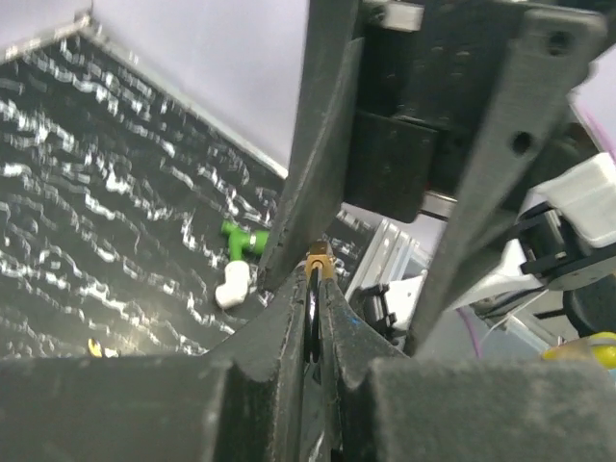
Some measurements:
The surface at 599,310 nearer to the lens than the surface at 417,22? Yes or no?
=> No.
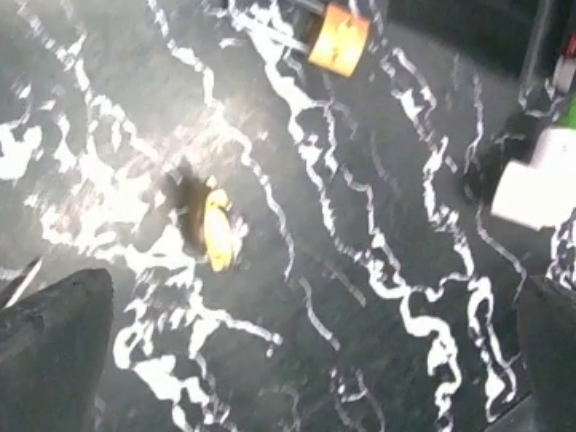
The surface at 458,184 nearer to the lens than the surface at 157,196? Yes or no?
=> No.
